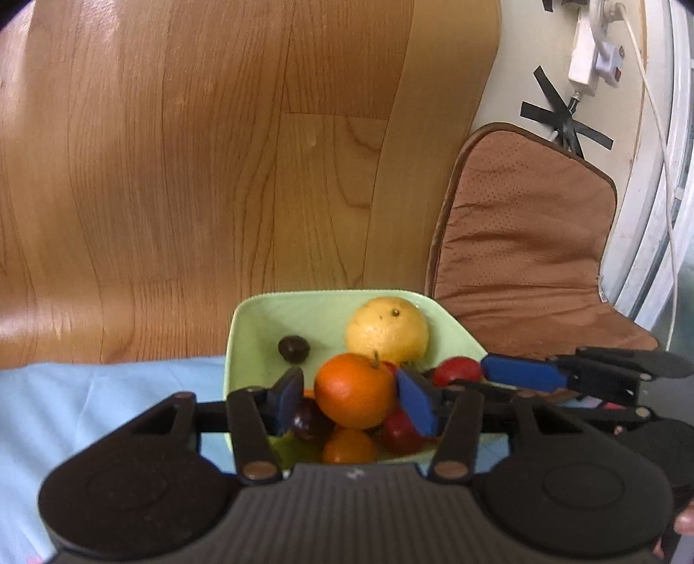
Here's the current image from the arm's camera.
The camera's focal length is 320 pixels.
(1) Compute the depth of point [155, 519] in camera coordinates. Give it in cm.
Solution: 4.0
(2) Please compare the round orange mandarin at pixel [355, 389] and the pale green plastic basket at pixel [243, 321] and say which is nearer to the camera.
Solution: round orange mandarin
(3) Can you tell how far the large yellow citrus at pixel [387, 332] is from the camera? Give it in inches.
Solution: 9.1
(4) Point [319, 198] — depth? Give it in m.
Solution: 0.265
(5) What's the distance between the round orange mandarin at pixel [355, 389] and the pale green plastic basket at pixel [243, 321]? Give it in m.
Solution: 0.130
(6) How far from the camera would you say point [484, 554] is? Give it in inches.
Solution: 1.4
